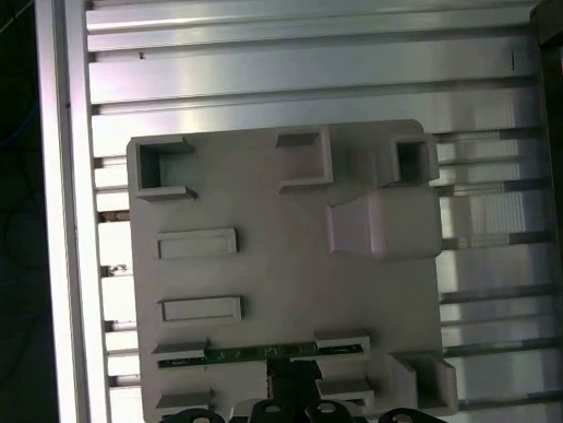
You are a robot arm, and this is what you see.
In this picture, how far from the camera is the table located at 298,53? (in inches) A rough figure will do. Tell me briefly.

Looks like 13 in.

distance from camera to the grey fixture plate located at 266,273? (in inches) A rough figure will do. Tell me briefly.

Maybe 12 in.

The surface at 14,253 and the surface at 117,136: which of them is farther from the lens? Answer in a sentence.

It's the surface at 14,253.

